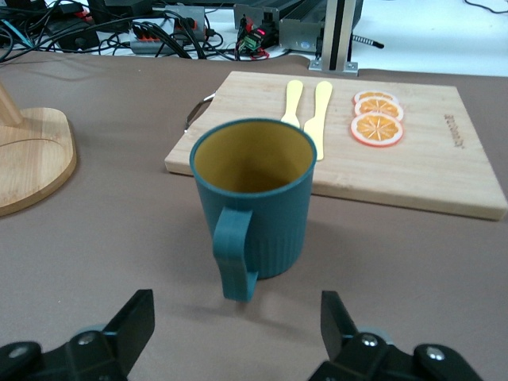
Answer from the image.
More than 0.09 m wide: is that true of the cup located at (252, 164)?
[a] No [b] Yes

[a] No

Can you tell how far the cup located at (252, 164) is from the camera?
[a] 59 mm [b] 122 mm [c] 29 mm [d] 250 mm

[d] 250 mm

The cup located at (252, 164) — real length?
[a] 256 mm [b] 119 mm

[b] 119 mm

